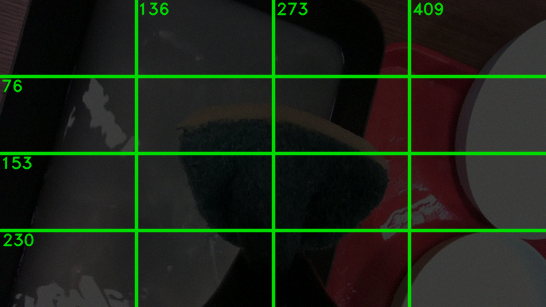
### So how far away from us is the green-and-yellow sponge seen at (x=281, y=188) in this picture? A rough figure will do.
7 cm

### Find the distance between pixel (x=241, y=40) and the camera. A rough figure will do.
19 cm

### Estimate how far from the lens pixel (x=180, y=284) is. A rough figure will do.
19 cm

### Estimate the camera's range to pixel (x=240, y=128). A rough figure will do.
7 cm

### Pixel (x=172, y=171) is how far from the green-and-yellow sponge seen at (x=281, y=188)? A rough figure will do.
14 cm

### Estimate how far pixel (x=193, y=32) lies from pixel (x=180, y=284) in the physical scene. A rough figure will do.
17 cm

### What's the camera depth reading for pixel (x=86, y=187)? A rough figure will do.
17 cm

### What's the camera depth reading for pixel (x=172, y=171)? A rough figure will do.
19 cm

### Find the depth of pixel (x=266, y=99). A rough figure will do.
20 cm

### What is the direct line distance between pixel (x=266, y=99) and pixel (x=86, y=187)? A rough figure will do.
13 cm

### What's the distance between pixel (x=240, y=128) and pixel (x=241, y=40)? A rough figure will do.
15 cm

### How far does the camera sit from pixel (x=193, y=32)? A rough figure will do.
19 cm

